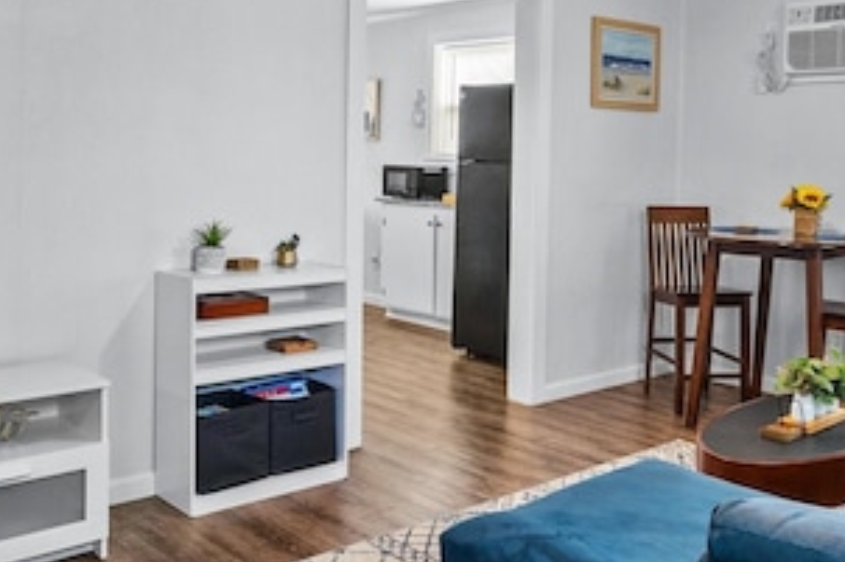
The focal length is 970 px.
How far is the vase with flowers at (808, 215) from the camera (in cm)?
457.8
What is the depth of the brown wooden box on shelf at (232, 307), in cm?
352.5
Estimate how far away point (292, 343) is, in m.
3.76
